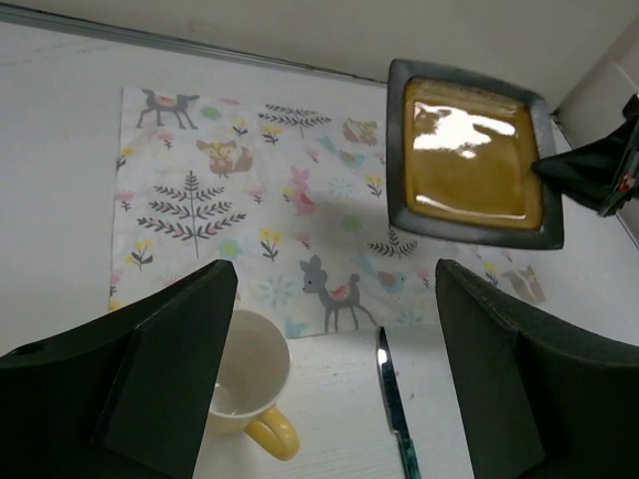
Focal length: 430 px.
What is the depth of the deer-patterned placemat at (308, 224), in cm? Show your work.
Real size ≈ 56.3 cm
Opposite edges: (114, 197), (530, 255)
Size in pixels = √((530 - 114)² + (255 - 197)²) = 420 px
Distance = focal length × real size / size in pixels = 430 × 56.3 / 420 = 57.6 cm
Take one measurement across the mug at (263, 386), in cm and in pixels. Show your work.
Real size ≈ 8.2 cm
Opposite edges: (251, 437), (278, 329)
Size in pixels = √((278 - 251)² + (437 - 329)²) = 111 px
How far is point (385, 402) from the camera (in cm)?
43.5
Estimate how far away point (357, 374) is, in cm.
44.3
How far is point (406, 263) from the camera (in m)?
0.550
